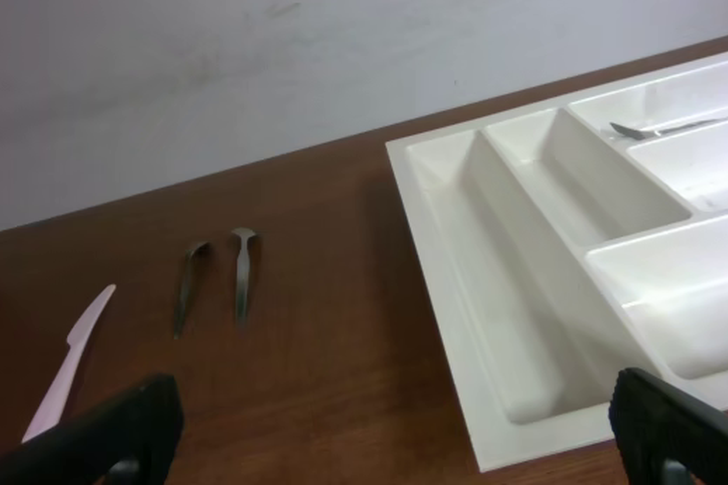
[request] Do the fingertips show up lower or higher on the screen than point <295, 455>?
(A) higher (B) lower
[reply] A
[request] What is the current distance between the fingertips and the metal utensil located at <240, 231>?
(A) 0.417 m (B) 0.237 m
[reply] A
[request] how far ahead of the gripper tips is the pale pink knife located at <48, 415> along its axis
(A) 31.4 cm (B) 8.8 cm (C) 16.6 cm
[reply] C
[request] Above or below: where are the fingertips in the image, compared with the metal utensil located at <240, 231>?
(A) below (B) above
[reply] A
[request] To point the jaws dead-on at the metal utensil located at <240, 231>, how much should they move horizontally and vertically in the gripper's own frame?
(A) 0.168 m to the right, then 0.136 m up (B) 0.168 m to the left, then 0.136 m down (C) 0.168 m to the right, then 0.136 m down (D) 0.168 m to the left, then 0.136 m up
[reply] B
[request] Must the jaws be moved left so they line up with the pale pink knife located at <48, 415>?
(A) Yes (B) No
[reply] A
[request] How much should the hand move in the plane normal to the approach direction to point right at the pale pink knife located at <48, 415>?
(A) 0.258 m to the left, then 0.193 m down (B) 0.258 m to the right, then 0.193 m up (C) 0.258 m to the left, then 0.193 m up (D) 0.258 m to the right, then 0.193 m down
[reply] A
